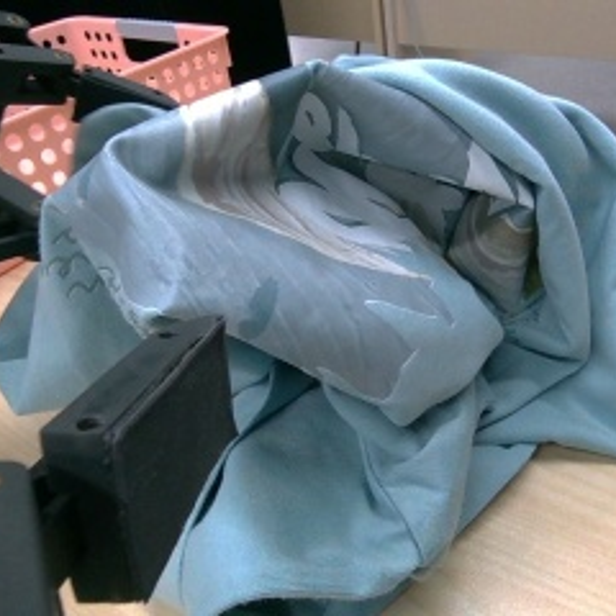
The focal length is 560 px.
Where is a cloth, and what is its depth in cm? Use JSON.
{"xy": [391, 209], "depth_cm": 20.6}
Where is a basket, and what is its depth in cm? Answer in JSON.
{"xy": [32, 150], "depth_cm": 33.7}
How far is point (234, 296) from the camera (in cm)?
12.8
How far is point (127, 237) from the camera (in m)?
0.128
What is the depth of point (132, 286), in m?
0.128
